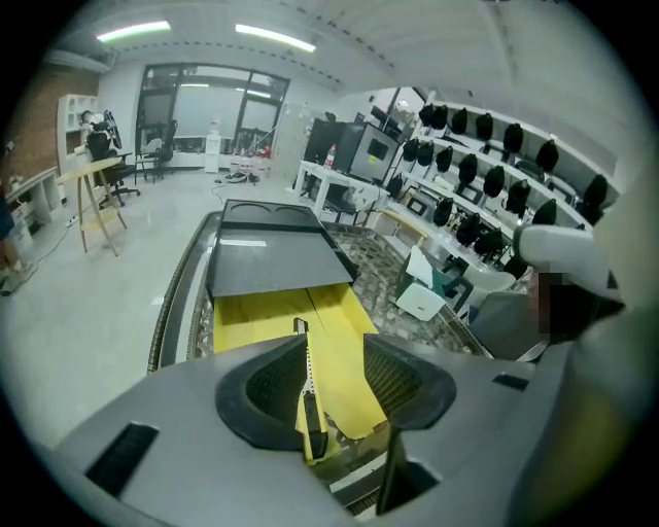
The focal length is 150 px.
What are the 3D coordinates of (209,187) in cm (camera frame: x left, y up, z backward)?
(204.8, 121.4, -204.5)

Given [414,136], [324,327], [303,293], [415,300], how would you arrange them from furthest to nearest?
1. [414,136]
2. [415,300]
3. [303,293]
4. [324,327]

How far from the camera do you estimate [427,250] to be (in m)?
1.963

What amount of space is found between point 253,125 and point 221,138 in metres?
0.844

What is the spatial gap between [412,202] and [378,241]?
135.2 centimetres

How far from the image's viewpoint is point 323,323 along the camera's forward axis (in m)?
0.231

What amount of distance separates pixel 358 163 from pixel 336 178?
27.8cm

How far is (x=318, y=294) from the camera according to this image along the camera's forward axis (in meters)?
0.270

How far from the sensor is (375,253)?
1.677ft

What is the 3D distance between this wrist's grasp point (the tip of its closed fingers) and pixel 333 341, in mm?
123

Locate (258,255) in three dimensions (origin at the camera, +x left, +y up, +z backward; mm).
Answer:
(109, 7, -217)

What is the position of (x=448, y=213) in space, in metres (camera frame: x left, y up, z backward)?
(-0.967, 0.396, -1.099)

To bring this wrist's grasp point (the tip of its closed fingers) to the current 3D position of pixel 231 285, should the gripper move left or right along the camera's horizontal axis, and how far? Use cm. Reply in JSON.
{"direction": "left", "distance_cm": 12.8}

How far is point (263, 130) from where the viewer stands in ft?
9.838

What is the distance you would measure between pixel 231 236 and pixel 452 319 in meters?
0.551

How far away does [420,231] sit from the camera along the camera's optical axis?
94.8 cm

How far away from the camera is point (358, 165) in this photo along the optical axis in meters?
1.206

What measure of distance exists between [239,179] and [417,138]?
2981 mm

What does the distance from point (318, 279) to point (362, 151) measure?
133.3cm

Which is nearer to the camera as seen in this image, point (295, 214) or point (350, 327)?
point (350, 327)

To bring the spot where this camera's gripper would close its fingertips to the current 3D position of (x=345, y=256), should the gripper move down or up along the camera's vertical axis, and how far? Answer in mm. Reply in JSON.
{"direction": "up", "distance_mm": 60}

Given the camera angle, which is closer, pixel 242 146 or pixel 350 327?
pixel 350 327

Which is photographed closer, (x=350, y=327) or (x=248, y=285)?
(x=248, y=285)

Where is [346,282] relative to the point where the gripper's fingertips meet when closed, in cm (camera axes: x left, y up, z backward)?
(-1.3, 2.0, -12.6)

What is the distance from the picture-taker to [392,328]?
28.4 cm

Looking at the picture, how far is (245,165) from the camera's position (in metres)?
3.012

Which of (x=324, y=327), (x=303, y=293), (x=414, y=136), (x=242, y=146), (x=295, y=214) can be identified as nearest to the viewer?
(x=324, y=327)
